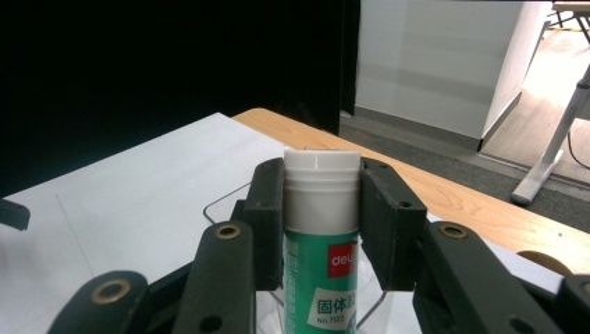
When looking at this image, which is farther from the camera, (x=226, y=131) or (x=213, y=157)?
(x=226, y=131)

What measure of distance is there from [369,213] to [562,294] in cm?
4.4

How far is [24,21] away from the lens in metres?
0.640

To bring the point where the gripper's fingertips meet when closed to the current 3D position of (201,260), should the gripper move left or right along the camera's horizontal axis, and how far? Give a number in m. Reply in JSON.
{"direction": "left", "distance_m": 0.028}

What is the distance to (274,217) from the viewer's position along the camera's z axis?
0.242 ft

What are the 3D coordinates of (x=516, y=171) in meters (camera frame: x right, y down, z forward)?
(1.036, 0.021, 1.390)

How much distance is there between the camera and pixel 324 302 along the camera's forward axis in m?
0.092

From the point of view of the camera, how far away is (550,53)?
8.895 ft

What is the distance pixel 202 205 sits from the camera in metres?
0.375

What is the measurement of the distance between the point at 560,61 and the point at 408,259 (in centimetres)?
341.9

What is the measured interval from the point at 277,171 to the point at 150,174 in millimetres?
400

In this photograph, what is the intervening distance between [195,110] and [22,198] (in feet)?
2.193

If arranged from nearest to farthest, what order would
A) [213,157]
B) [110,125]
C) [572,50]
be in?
[213,157] → [110,125] → [572,50]

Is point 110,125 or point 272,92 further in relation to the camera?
point 272,92

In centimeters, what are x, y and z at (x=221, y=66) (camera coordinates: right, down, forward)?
(-25.1, -35.5, 105.4)

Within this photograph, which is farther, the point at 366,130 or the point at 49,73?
the point at 366,130

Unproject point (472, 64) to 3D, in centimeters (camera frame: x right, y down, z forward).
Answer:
(82.2, -47.3, 137.9)

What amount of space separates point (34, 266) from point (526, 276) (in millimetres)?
477

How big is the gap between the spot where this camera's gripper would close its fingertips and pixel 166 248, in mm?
266

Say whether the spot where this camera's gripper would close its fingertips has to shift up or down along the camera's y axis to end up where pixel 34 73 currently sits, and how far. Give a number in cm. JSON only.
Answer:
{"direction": "up", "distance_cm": 22.2}

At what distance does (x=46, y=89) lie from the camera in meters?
0.708

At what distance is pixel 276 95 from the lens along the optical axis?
1.330 metres

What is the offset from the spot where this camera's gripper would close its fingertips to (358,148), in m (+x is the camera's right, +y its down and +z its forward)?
(0.096, -0.039, 0.379)

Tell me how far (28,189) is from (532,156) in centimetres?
186.2

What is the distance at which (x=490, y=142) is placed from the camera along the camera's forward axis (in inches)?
62.44

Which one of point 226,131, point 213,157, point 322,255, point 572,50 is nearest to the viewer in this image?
point 322,255

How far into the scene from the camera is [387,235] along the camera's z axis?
0.077 m
